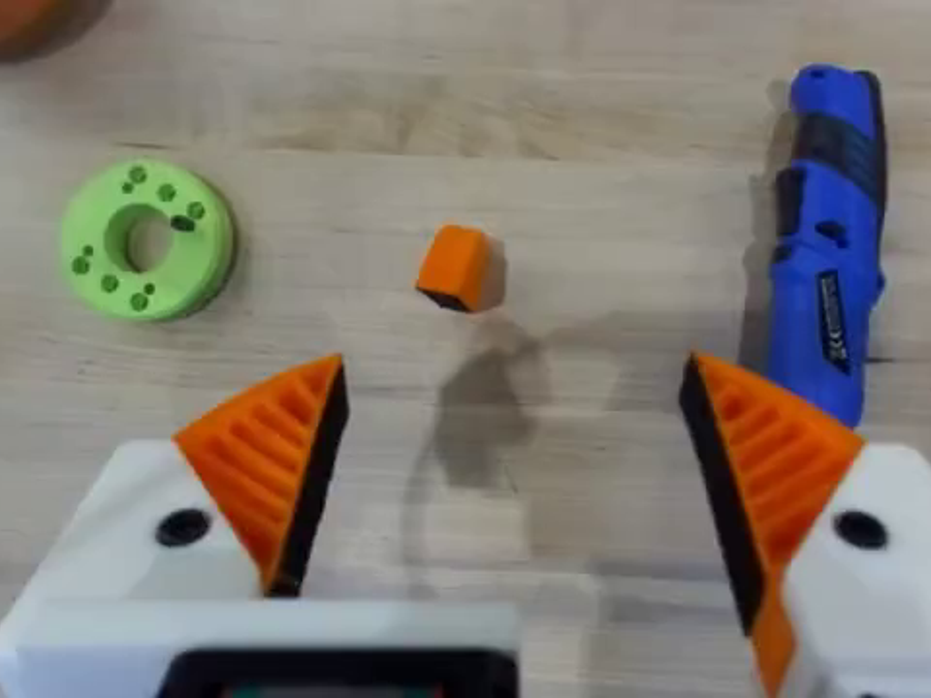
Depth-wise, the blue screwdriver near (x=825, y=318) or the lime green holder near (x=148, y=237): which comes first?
the blue screwdriver

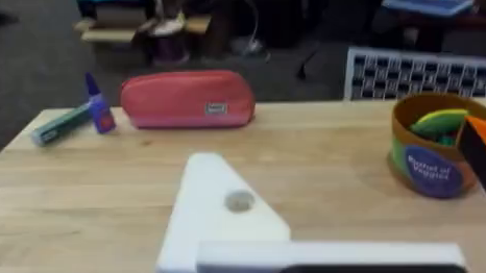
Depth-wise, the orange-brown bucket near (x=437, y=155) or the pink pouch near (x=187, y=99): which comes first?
the orange-brown bucket

